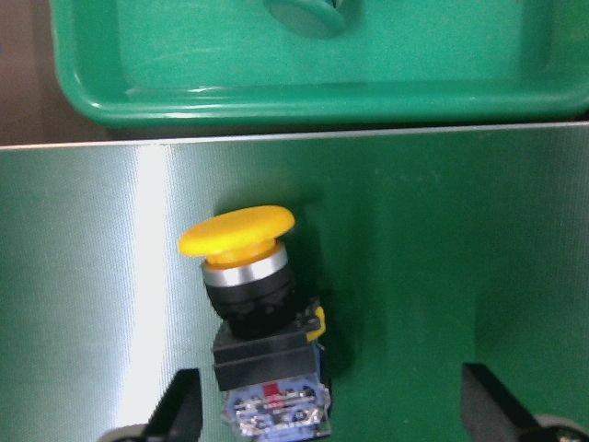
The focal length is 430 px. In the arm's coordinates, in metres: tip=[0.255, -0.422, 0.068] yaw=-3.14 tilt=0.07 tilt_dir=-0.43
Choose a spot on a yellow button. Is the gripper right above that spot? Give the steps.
Yellow button: pixel (236, 238)
Where the gripper would land: (327, 375)
Gap right in the image ~ -0.028 m
Gap up in the image ~ 0.055 m
Image right, in the arm's axes = (cos(yaw), sin(yaw)) = (cos(-3.14), sin(-3.14)) = (-1.000, -0.002)
Image up, in the arm's axes = (-sin(yaw), cos(yaw)) = (0.002, -1.000)
Move = gap right * image right + gap up * image up = -0.028 * (-1.000, -0.002) + 0.055 * (0.002, -1.000) = (0.028, -0.055) m
Goal = tip + move = (0.255, -0.422) + (0.028, -0.055) = (0.283, -0.477) m
Length of the move = sqrt(0.028**2 + (-0.055)**2) = 0.062 m
Lined up (within 0.02 m)? 0.062 >= 0.02, so no
